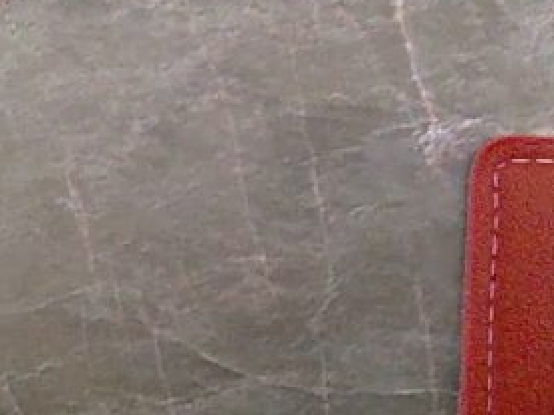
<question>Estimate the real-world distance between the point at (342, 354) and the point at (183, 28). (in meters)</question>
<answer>0.050 meters</answer>
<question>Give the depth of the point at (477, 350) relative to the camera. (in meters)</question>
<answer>0.105 meters</answer>
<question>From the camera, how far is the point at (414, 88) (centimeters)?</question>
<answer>10.6 centimeters</answer>
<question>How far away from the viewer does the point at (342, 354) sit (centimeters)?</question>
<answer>10.8 centimeters</answer>
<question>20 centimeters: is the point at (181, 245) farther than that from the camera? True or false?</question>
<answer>false</answer>
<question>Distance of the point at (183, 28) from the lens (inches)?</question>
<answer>4.3 inches</answer>
